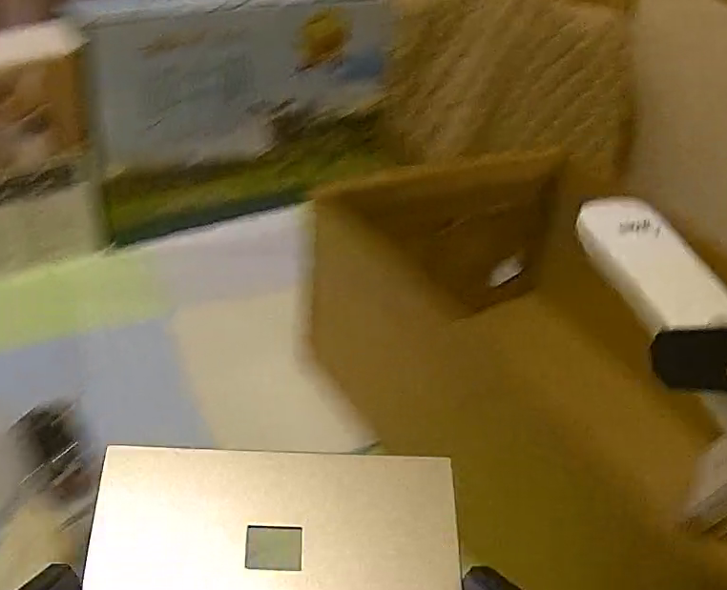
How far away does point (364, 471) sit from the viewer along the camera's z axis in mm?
151

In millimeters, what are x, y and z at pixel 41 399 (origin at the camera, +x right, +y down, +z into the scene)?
(-209, 65, 428)

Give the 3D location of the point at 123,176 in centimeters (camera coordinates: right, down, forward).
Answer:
(-19.2, -10.0, 55.4)

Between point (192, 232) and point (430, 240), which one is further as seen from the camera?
point (192, 232)

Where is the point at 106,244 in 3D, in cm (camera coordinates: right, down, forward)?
(-21.6, -4.7, 57.9)

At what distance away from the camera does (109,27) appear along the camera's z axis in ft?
1.584

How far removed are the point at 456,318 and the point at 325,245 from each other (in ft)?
0.399

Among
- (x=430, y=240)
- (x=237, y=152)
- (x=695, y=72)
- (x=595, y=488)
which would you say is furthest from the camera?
(x=695, y=72)

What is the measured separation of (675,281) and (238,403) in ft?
1.003

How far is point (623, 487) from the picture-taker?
24.1cm

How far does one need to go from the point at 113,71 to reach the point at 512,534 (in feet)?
1.397

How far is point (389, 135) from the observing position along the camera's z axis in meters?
0.794

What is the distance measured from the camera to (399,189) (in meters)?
0.443

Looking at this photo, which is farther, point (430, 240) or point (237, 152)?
point (237, 152)

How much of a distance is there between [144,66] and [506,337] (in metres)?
0.342

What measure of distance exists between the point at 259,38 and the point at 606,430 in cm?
39.9

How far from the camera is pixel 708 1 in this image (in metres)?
0.840

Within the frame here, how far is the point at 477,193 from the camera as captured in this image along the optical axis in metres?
0.482

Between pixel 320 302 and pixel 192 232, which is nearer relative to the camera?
pixel 320 302

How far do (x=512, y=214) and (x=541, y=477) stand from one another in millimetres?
269

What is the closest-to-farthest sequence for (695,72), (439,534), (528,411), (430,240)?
(439,534), (528,411), (430,240), (695,72)

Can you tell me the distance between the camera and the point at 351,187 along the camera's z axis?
1.389ft

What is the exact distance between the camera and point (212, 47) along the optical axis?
0.540 m
